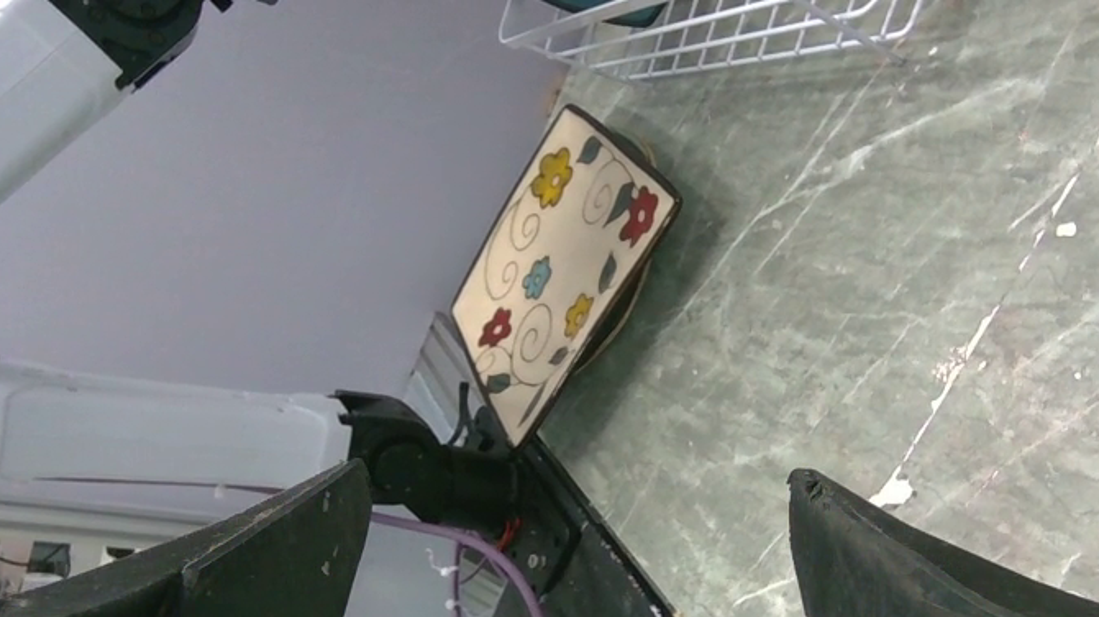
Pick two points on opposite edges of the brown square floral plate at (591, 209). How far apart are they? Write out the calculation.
True size ≈ 21.3 cm
Edge pixels: (477, 377), (628, 146)
Size in pixels = √((628 − 477)² + (377 − 146)²) = 276 px
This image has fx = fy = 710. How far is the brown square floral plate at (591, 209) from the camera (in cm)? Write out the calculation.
Distance from the camera = focal length × true size ÷ size in pixels = 710 × 21.3 ÷ 276 = 54.8 cm
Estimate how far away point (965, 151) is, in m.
0.32
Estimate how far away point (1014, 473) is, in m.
0.28
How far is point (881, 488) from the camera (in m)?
0.32
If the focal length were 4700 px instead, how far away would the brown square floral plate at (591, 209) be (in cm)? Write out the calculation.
Distance from the camera = focal length × true size ÷ size in pixels = 4700 × 21.3 ÷ 276 = 362.7 cm
